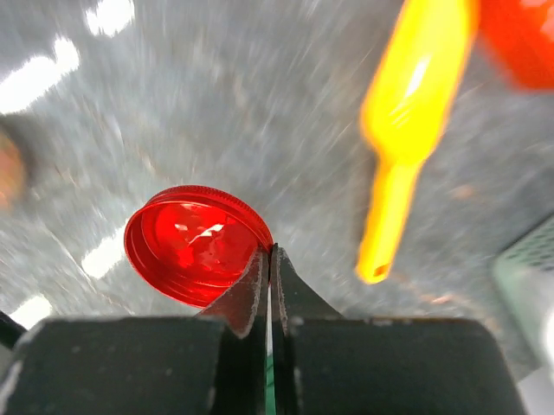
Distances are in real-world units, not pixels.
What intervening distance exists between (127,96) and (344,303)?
0.835 feet

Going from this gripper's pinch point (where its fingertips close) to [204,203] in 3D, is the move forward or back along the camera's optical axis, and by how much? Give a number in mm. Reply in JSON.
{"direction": "back", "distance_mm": 20}

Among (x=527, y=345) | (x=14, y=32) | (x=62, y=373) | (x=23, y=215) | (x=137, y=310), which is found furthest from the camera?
(x=527, y=345)

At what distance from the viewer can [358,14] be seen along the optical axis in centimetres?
24.8

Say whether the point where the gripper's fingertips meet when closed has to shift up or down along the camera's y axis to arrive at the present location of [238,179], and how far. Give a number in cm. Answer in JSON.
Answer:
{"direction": "up", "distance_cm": 4.4}

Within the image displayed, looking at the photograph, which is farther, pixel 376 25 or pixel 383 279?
pixel 383 279

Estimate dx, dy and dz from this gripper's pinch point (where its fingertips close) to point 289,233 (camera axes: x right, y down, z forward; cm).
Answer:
(1.4, 0.0, 14.1)

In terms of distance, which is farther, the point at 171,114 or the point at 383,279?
the point at 383,279

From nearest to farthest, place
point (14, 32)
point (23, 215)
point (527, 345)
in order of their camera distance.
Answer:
1. point (14, 32)
2. point (23, 215)
3. point (527, 345)

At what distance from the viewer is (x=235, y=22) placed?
23.5 cm

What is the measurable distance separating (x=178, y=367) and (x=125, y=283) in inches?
10.80

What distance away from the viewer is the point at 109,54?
227 mm

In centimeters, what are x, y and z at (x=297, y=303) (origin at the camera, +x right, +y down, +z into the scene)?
(0.6, 2.5, 8.7)

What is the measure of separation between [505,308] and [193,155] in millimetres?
360

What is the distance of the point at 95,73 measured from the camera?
229mm

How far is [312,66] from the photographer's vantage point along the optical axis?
253 millimetres

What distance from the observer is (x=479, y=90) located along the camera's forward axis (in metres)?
0.28

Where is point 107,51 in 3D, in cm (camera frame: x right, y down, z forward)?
(-11.3, -10.6, 22.6)

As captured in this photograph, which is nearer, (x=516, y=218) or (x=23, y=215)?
(x=23, y=215)

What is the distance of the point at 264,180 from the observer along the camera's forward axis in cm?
27.2

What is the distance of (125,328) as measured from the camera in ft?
0.11

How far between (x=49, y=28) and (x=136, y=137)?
8.4cm

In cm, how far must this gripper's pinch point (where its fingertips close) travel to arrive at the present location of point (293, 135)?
14.2

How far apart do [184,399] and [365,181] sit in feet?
0.90

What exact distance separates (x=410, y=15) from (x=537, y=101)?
17.7cm

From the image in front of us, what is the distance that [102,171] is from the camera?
0.814 feet

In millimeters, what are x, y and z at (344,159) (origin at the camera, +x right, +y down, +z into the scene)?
(57, -40, 280)
